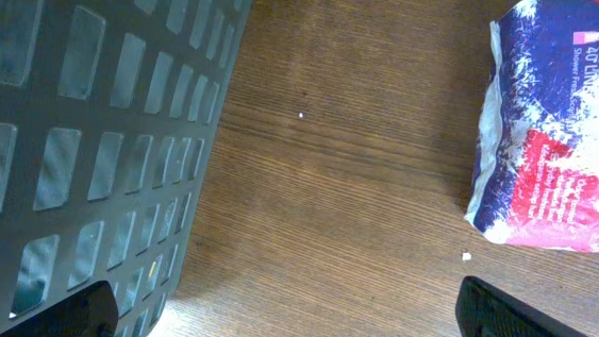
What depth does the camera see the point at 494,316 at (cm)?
Estimated at 7.9cm.
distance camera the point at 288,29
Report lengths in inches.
The point at 288,29 sits about 10.4in away.
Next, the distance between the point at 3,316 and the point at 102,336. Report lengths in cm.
Roughly 4.2cm.
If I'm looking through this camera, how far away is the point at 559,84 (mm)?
It's about 178mm away.
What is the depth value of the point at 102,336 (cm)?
I'd estimate 8.7cm.
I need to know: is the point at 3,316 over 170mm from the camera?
no
